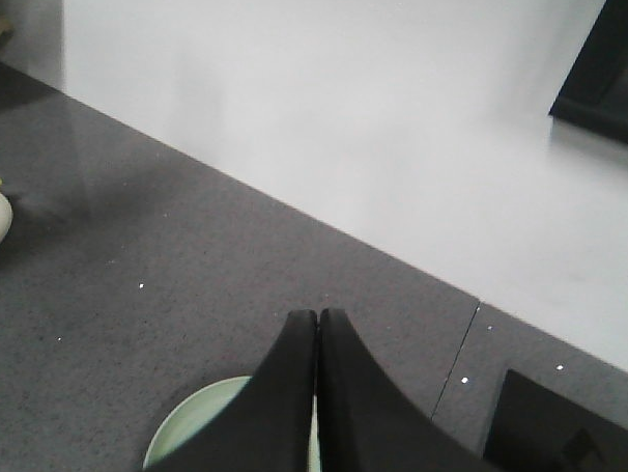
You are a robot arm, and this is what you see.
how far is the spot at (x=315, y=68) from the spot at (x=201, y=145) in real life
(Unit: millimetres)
approx. 269mm

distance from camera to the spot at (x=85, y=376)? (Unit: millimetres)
approx. 540mm

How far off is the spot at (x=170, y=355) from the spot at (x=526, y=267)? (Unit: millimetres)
approx. 461mm

